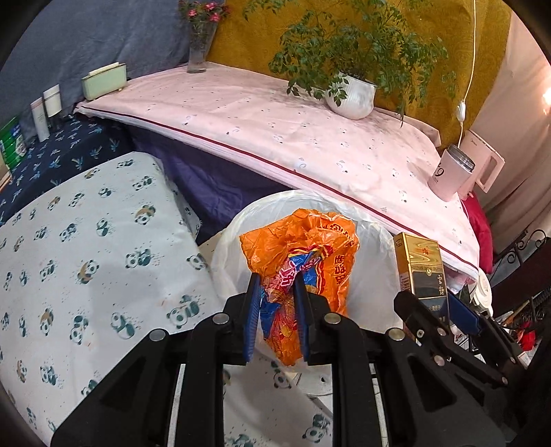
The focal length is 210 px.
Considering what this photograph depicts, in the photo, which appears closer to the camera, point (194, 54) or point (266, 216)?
point (266, 216)

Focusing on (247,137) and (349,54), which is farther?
(349,54)

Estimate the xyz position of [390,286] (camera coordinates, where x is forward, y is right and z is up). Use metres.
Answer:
(0.262, 0.162, -0.091)

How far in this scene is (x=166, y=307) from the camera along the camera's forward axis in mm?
182

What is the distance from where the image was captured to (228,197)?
670 millimetres

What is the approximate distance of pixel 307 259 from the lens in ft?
0.409

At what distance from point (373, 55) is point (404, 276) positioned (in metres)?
0.533

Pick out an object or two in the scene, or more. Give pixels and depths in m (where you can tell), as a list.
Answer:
- panda-print cloth (86, 258)
- white-lined trash bin (371, 274): 0.308 m
- crumpled orange plastic wrapper (303, 247): 0.126 m

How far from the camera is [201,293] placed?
0.201 m

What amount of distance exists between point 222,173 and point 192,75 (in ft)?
1.865

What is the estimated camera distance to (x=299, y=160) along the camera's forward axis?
0.323 metres

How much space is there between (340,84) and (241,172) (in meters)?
0.391

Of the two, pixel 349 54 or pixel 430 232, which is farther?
pixel 349 54

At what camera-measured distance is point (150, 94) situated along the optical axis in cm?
51.0

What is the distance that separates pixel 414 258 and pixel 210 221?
2.320ft

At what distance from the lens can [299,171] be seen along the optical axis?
0.323m

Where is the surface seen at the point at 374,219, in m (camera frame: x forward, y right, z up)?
(0.302, 0.150, 0.006)

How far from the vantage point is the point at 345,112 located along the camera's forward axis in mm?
559
